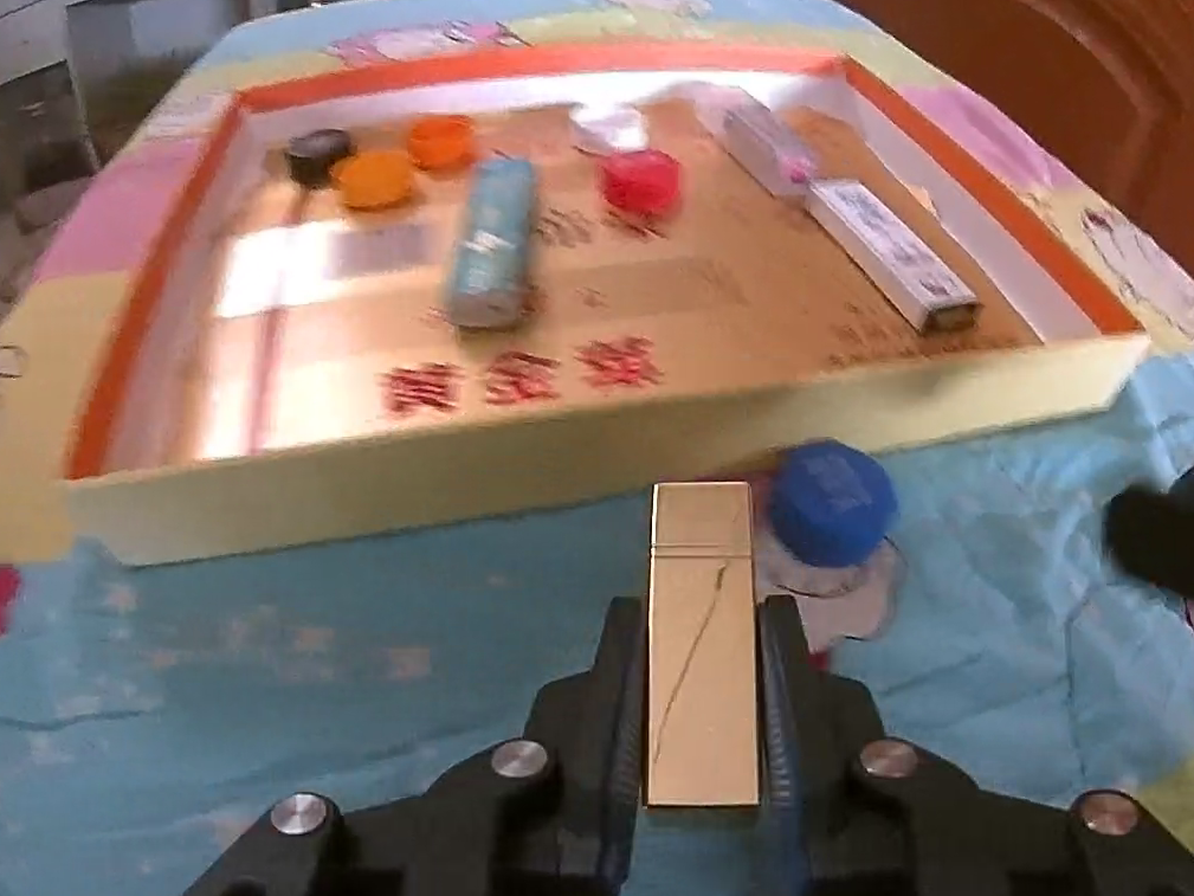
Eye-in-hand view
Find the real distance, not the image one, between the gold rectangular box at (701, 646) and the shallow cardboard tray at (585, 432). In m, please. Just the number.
0.057
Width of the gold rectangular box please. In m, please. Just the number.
0.017
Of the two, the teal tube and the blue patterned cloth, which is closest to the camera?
blue patterned cloth
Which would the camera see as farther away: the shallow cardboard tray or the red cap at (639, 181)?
red cap
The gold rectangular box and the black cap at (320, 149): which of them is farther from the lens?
black cap
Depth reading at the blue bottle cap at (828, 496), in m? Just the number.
0.163
